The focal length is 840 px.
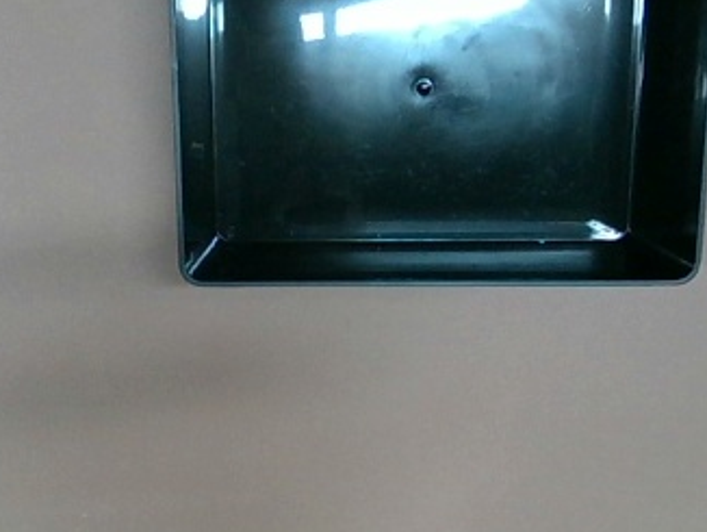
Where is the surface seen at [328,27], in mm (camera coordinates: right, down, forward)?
(-18, -167, 591)

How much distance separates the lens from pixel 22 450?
649 millimetres

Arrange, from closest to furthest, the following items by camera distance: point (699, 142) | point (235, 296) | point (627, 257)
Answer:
point (699, 142) < point (627, 257) < point (235, 296)

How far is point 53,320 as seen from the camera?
24.72 inches

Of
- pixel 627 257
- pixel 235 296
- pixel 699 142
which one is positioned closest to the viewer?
pixel 699 142

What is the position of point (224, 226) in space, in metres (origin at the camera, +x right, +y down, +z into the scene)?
(-0.096, -0.029, 0.619)

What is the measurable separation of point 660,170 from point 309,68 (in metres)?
0.25

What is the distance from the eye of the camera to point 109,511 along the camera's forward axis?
661mm

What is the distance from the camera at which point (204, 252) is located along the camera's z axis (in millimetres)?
584

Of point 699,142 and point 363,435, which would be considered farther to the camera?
point 363,435

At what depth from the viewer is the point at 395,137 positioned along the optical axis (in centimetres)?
60.7

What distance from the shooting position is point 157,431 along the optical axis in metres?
0.65

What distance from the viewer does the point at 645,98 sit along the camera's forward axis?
59.8 centimetres

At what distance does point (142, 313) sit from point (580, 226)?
0.33 metres

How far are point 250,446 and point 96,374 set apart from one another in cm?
13.2

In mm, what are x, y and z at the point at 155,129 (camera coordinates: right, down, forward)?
(-144, -99, 601)

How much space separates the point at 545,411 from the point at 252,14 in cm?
36.6

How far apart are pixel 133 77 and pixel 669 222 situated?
0.38m

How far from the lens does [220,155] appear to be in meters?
0.61

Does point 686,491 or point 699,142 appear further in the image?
point 686,491

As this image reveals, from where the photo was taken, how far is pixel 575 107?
0.61m

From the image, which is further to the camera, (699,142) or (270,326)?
(270,326)

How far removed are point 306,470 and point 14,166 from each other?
0.32 m
